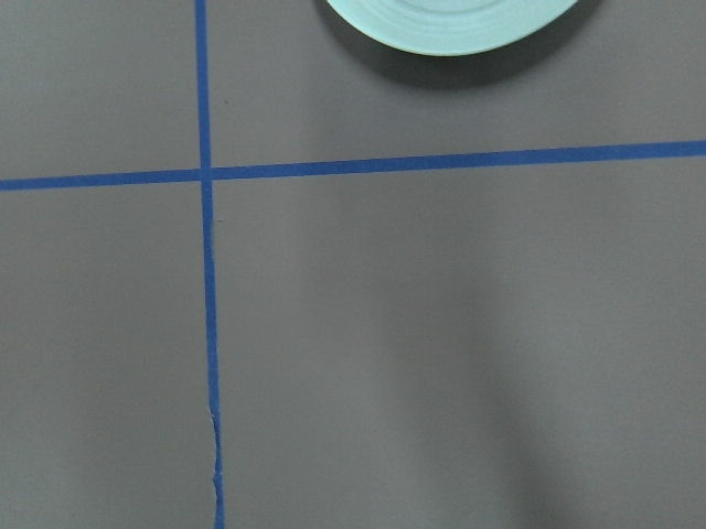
**Question:** Say which is nearer to the lens: the point at column 516, row 177 or the point at column 75, row 209.
A) the point at column 516, row 177
B) the point at column 75, row 209
**Answer:** A

**Question:** Between the point at column 47, row 485 and the point at column 581, row 293, which is nearer the lens?
A) the point at column 581, row 293
B) the point at column 47, row 485
**Answer:** A

**Question:** Could you estimate how far the point at column 546, row 452 is from the camera?
A) 291.1 centimeters
B) 147.2 centimeters
C) 37.6 centimeters
D) 74.4 centimeters
**Answer:** C

**Question:** Checking: how far is the point at column 562, row 410 from my camera right now?
A) 15.9 centimeters
B) 37.2 centimeters
C) 56.8 centimeters
D) 24.3 centimeters
**Answer:** B

**Question:** Tell me the distance between the camera and the point at column 311, row 391.
A) 41.6 centimeters
B) 23.1 centimeters
**Answer:** A

**Question:** If you measured straight from the point at column 562, row 410 to the point at column 546, row 452 with a ruler, what would you get?
A) 1.6 centimeters
B) 3.4 centimeters
**Answer:** B

